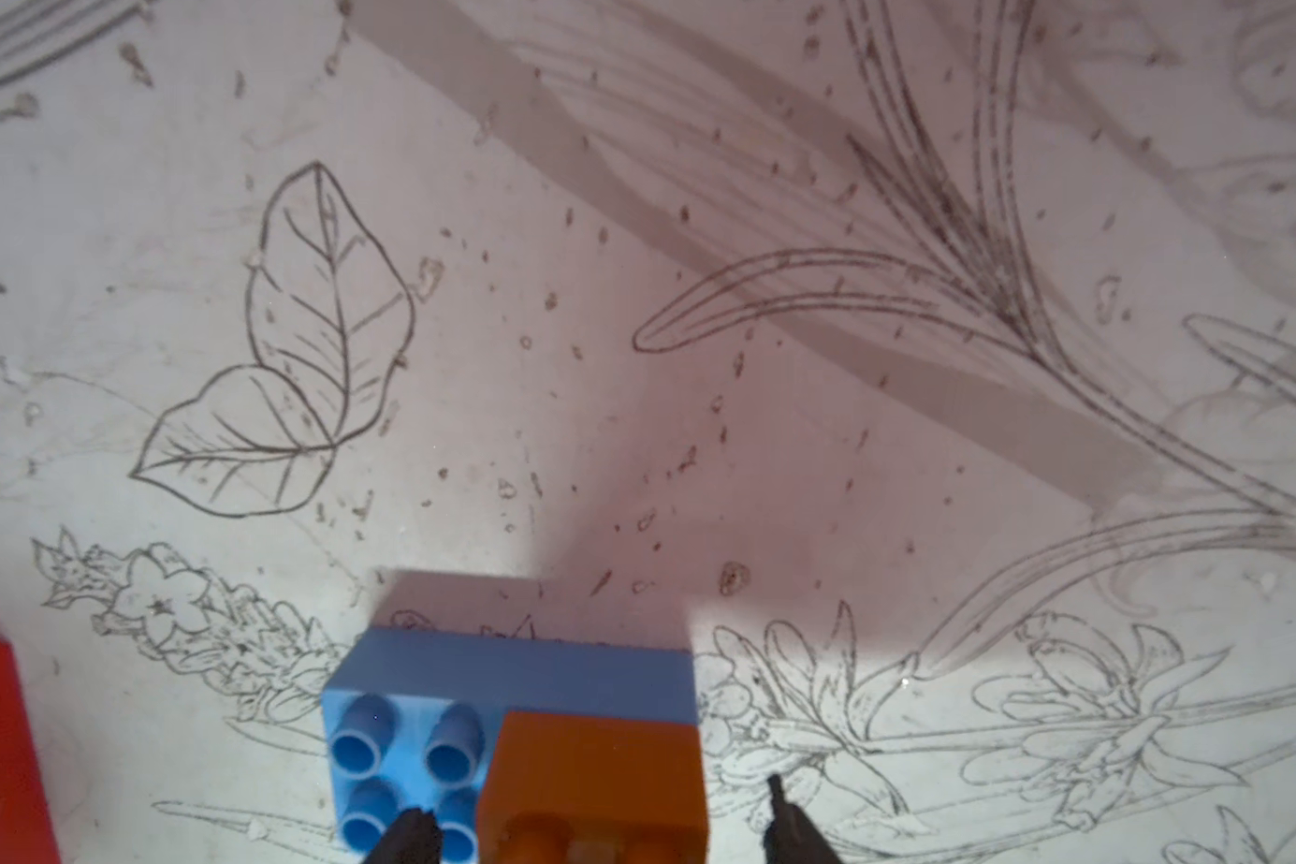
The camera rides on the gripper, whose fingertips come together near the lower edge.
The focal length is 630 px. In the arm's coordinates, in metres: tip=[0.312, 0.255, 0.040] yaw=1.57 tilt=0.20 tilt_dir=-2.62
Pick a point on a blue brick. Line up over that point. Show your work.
Blue brick: at (492, 673)
Where the gripper would land: (601, 845)
Error right in the picture ≈ -0.022 m
Error up in the picture ≈ 0.014 m
Picture right, in the arm's axes = (cos(yaw), sin(yaw)) = (cos(1.57), sin(1.57)) = (0.001, 1.000)
Picture up, in the arm's axes = (-sin(yaw), cos(yaw)) = (-1.000, 0.001)
Move = error right * picture right + error up * picture up = -0.022 * (0.001, 1.000) + 0.014 * (-1.000, 0.001) = (-0.014, -0.022) m
New position = tip + move = (0.312, 0.255) + (-0.014, -0.022) = (0.298, 0.233) m
Length of the move = sqrt((-0.014)^2 + (-0.022)^2) = 0.026 m
Lined up before the move (within 0.02 m)? 0.026 >= 0.02, so no
